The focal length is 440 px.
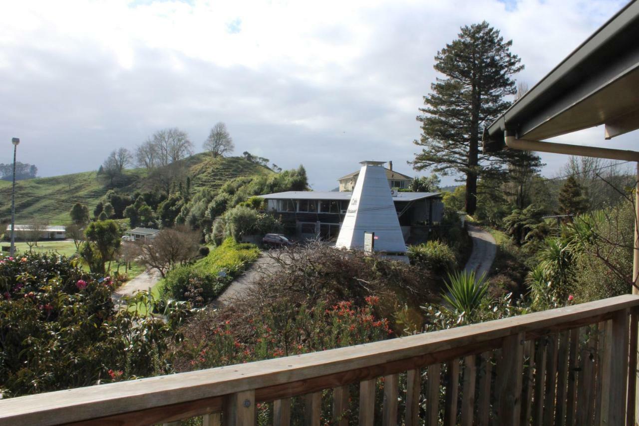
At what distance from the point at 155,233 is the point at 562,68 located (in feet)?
112

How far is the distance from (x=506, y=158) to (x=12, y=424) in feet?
109

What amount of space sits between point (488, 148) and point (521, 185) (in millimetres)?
32223

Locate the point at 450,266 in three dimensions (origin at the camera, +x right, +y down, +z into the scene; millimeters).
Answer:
(5979, 2437, 19875)

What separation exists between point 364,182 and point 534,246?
9.07 meters

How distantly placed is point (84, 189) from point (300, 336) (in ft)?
201

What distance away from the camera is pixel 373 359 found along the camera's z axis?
1.26 meters

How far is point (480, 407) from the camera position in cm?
167

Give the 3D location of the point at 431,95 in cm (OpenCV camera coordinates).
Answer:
(833, -876, 3238)

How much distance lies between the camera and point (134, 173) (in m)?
69.7

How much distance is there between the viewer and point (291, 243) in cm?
779

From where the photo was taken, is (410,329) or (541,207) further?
(541,207)

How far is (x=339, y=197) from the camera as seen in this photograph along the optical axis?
34656mm

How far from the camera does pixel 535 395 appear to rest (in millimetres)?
1866

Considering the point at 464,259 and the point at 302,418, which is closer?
the point at 302,418

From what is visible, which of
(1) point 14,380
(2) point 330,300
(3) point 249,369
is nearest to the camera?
(3) point 249,369

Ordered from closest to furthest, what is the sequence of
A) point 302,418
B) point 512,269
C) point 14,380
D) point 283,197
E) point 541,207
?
point 302,418 < point 14,380 < point 512,269 < point 541,207 < point 283,197

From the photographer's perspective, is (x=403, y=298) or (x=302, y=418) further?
(x=403, y=298)

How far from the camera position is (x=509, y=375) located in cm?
170

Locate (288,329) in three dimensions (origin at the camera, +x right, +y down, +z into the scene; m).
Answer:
(-0.27, 1.03, 3.83)

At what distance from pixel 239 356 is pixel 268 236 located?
28040 mm

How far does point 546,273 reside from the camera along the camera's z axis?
345 inches

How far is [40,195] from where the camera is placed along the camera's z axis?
136 ft
